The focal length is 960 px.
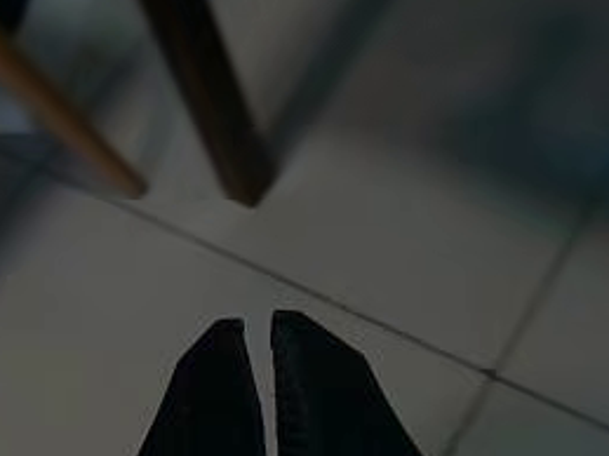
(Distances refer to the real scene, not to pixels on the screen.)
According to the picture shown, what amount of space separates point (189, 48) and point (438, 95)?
0.293 meters

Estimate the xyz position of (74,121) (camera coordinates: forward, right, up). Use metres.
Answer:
(0.863, -0.213, 0.100)

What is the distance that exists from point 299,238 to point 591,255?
9.71 inches

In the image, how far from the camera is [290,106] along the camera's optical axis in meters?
0.979

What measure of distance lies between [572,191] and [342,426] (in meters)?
0.811

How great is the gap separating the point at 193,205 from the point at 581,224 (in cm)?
35.2

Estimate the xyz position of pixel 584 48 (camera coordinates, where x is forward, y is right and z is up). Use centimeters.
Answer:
(94.2, 25.9, 16.9)

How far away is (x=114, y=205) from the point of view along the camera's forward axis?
3.147ft

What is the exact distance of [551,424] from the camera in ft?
2.448

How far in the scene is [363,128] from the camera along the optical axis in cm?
94.4

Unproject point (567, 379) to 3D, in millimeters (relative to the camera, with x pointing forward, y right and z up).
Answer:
(764, 198, -116)

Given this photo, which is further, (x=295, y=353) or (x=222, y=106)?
(x=222, y=106)

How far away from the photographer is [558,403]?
75.5cm

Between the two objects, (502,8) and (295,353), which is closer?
(295,353)

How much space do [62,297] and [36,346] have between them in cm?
5.6

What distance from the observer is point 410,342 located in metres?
0.809

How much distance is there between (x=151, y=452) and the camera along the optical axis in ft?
0.267

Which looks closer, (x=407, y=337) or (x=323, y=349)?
(x=323, y=349)

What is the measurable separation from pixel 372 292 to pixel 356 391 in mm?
758

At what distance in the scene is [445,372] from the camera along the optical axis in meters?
0.789

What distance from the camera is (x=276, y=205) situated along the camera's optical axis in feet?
3.000
